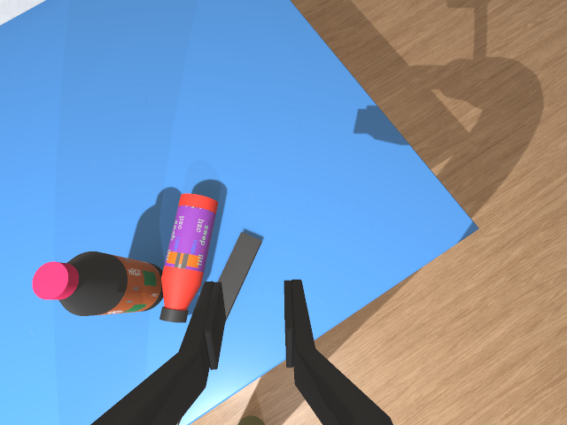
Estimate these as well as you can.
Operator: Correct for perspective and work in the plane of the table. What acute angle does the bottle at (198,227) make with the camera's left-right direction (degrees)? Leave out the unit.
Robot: 81
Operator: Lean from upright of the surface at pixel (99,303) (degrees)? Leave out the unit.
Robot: 28
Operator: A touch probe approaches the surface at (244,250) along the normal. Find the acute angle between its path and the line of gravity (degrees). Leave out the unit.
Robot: 0
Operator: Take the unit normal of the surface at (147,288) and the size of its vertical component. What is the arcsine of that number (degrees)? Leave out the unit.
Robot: 0
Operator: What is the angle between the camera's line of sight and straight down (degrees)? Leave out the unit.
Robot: 15
